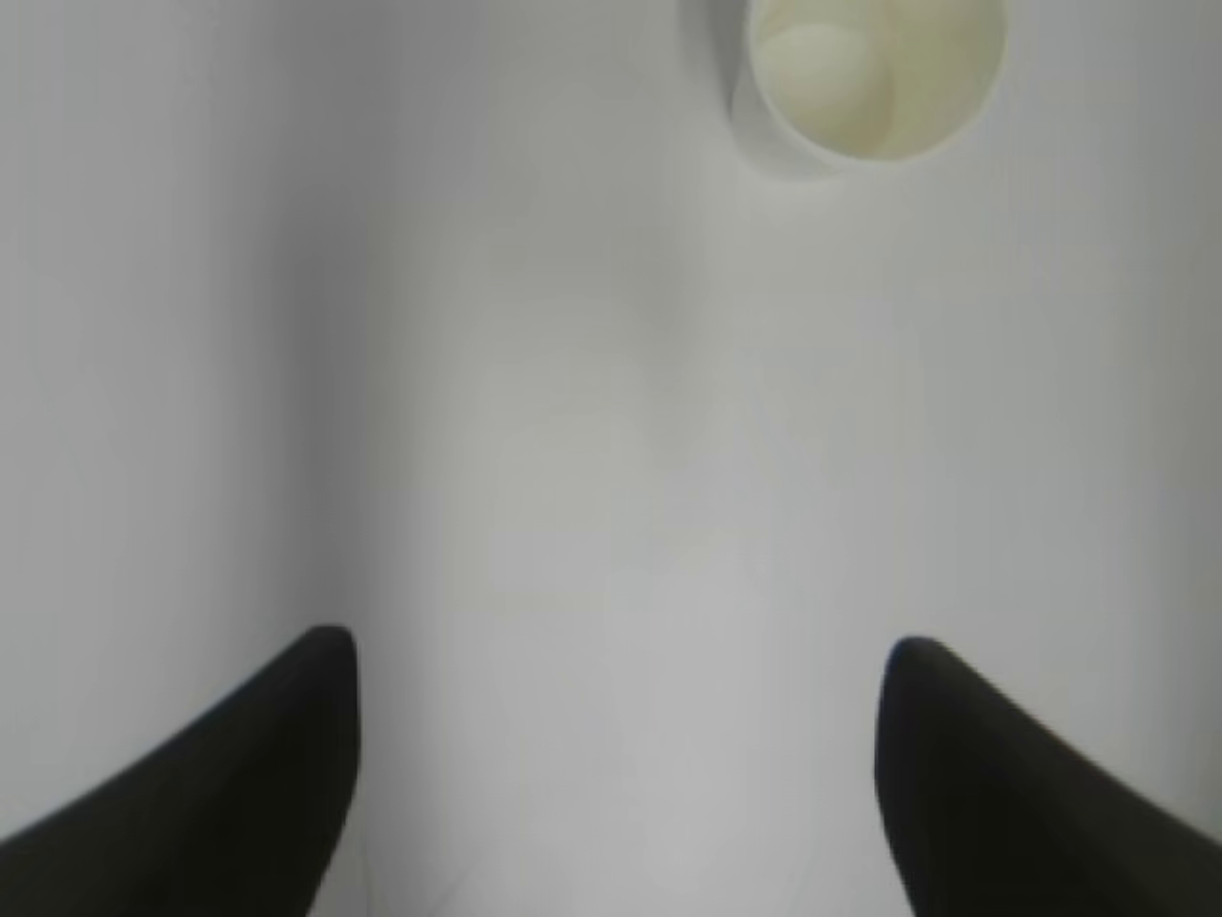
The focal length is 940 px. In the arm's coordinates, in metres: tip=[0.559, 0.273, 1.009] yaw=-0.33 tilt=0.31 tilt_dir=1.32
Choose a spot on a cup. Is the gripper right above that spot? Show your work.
Cup: at (850, 85)
Where the gripper would land: (635, 476)
Gap right in the picture ≈ 0.077 m
Gap up in the picture ≈ 0.146 m
Picture right, in the arm's axes = (cos(yaw), sin(yaw)) = (cos(-0.33), sin(-0.33)) = (0.946, -0.324)
Picture up, in the arm's axes = (-sin(yaw), cos(yaw)) = (0.324, 0.946)
Move = gap right × picture right + gap up × picture up = 0.077 × (0.946, -0.324) + 0.146 × (0.324, 0.946) = (0.120, 0.113) m
Goal = tip + move = (0.559, 0.273) + (0.120, 0.113) = (0.679, 0.386) m
Distance to move = √(0.120² + 0.113²) = 0.165 m
Lined up (within 0.02 m)? 0.165 ≥ 0.02, so no
